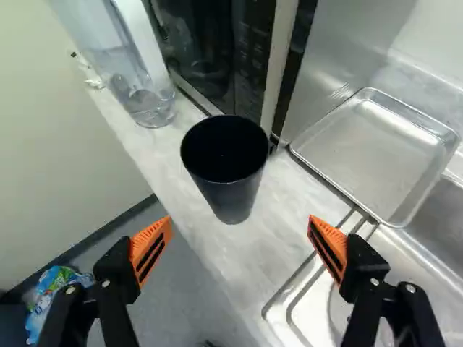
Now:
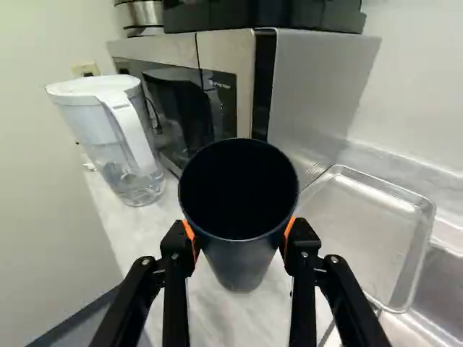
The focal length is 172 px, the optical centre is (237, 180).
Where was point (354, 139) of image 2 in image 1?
[397, 54]
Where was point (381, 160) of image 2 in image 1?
[420, 84]
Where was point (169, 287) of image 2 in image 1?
on the gripper
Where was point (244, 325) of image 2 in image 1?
[259, 228]
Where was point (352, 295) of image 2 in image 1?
on the gripper
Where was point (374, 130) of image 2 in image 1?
[423, 45]
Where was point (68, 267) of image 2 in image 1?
[94, 186]
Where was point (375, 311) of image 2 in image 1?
[372, 225]
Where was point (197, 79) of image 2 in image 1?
out of view
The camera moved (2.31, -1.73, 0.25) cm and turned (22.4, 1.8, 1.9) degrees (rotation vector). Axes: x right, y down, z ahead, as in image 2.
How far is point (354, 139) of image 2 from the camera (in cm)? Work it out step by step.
In image 1: (397, 54)
Lens distortion: too large to triangulate
Depth: about 48.5 cm
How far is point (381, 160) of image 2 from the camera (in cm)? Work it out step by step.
In image 1: (420, 84)
Lens distortion: too large to triangulate
Depth: about 44.7 cm
